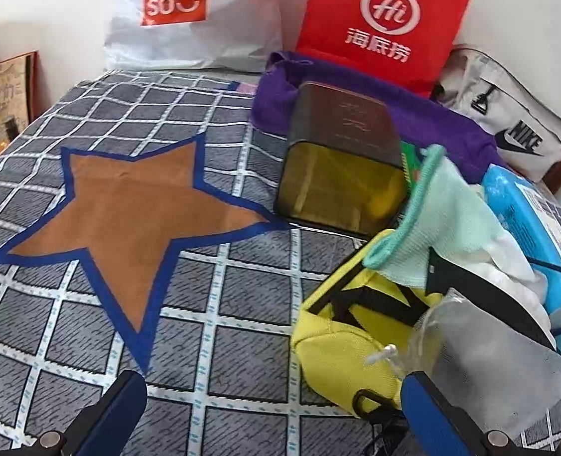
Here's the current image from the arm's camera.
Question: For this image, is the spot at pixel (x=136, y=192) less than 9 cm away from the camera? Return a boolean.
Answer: False

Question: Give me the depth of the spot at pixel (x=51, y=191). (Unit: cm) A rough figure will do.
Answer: 18 cm

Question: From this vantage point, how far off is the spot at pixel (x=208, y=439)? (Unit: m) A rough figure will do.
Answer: 0.10 m

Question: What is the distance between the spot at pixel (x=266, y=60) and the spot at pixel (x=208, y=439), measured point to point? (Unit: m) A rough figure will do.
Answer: 0.43 m

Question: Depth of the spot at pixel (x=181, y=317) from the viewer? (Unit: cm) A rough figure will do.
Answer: 14 cm

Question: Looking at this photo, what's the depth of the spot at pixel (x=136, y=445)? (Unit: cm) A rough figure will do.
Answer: 9 cm

